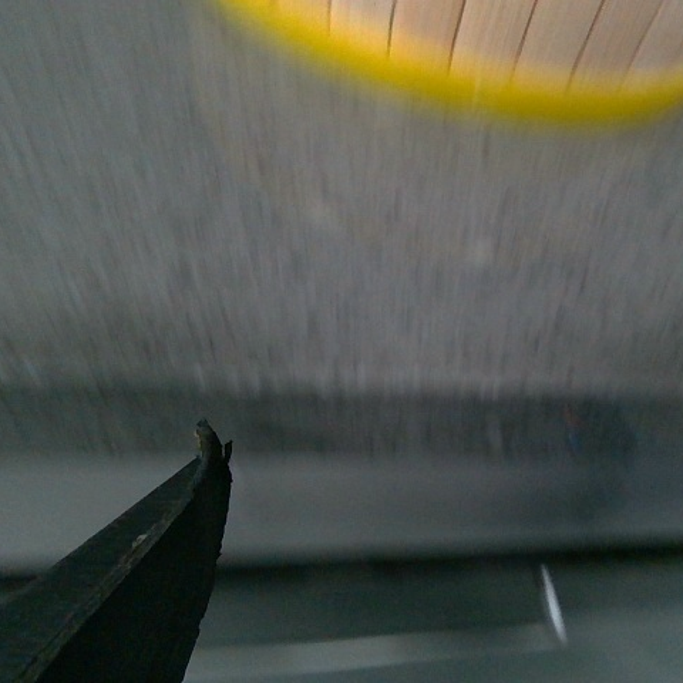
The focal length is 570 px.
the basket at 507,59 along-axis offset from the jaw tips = 11.9 cm
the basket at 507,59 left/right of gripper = right
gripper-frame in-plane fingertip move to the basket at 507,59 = right by 2.3 cm / up by 6.0 cm
